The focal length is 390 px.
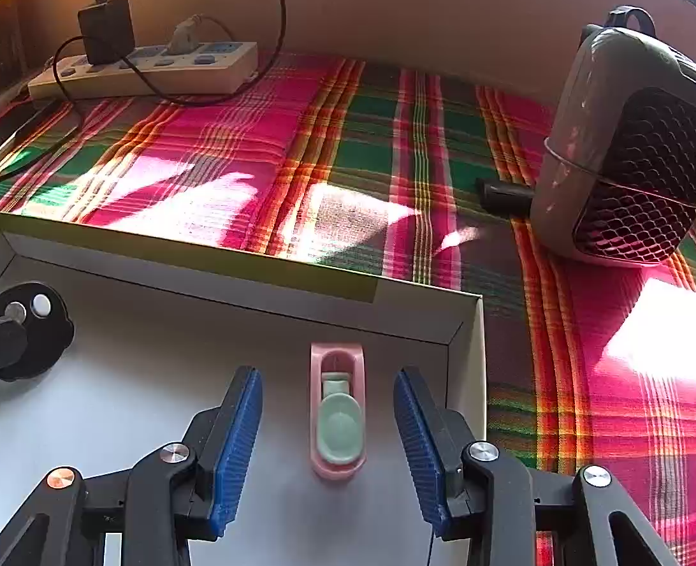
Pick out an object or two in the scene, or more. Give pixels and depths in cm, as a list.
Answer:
- pink-and-green clip (337, 413): 11.7 cm
- small grey fan (639, 139): 13.3 cm

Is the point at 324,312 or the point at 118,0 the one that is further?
the point at 118,0

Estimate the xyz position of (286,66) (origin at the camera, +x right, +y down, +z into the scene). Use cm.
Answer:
(-5.7, -20.9, 33.5)

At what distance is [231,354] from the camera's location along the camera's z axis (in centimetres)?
14.8

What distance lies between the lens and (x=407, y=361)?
0.154 metres

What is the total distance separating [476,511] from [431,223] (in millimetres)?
165

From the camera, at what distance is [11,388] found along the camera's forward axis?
12.2 centimetres

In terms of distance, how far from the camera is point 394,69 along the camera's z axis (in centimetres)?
35.2

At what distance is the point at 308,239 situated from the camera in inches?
7.58

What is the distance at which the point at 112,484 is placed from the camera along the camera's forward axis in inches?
2.60

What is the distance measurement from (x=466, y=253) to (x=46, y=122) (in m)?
0.377

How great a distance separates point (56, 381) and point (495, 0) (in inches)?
17.32

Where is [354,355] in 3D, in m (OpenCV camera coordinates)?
(0.002, 0.024, 0.130)

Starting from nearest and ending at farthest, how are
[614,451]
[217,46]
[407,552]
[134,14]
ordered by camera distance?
[407,552], [614,451], [217,46], [134,14]

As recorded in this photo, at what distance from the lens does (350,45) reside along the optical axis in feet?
1.165

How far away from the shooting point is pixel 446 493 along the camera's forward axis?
70 mm

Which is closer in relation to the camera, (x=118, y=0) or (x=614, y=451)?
(x=614, y=451)

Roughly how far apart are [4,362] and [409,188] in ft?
0.753
